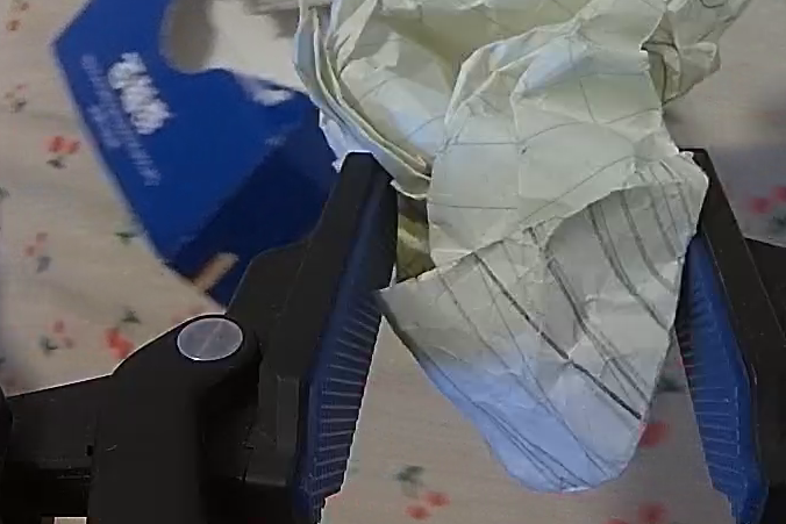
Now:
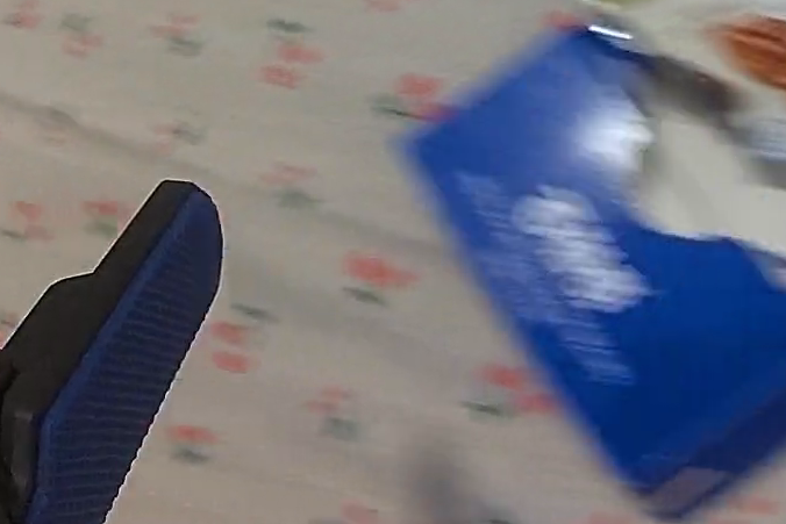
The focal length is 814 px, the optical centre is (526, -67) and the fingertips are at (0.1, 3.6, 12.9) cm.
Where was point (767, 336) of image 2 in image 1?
[249, 137]
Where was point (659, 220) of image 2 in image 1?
[188, 64]
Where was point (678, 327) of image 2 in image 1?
[191, 138]
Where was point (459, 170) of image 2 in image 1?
[81, 55]
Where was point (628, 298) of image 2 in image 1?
[158, 121]
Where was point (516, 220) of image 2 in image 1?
[110, 80]
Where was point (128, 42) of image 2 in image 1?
out of view
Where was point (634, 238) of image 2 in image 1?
[165, 78]
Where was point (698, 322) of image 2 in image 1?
[205, 133]
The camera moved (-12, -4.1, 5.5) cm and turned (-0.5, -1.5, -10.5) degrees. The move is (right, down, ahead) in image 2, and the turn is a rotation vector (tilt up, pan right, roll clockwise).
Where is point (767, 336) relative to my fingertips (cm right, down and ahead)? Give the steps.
In image 1: (249, 137)
Lens distortion: too large to triangulate
Depth ~ 13.5 cm
Right of the camera ~ 4.6 cm
Down from the camera ~ 7.6 cm
Offset = (right, down, depth) - fingertips = (4.6, 7.6, 13.5) - (0.1, 3.6, 12.9) = (4.5, 4.0, 0.6) cm
Is that point where the fingertips would close? no
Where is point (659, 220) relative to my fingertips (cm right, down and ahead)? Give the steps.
In image 1: (188, 64)
Lens distortion: too large to triangulate
Depth ~ 15.9 cm
Right of the camera ~ 2.8 cm
Down from the camera ~ 5.9 cm
Offset = (right, down, depth) - fingertips = (2.8, 5.9, 15.9) - (0.1, 3.6, 12.9) = (2.7, 2.3, 3.0) cm
Is that point where the fingertips would close? no
